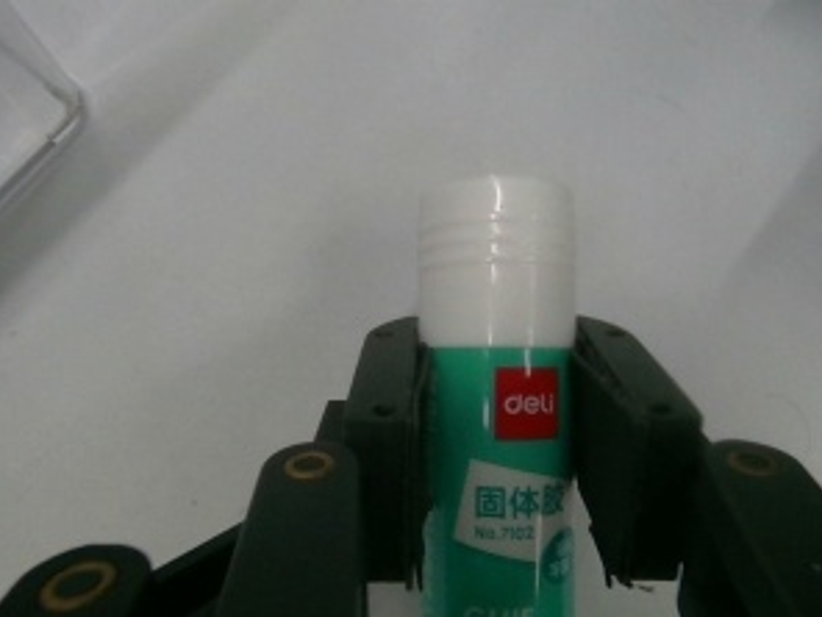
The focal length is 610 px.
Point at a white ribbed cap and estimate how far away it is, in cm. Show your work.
Location: (498, 218)
Edge pixels: (497, 176), (497, 346)
Apparent size = 346 - 176 = 170 px
Real size ≈ 2.4 cm
Depth = focal length × real size / apparent size = 610 × 2.4 / 170 = 8.6 cm
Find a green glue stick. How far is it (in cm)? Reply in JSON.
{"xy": [498, 318], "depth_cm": 8.3}
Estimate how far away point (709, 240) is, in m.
0.139
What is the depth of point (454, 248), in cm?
8.7
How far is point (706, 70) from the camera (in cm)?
14.8
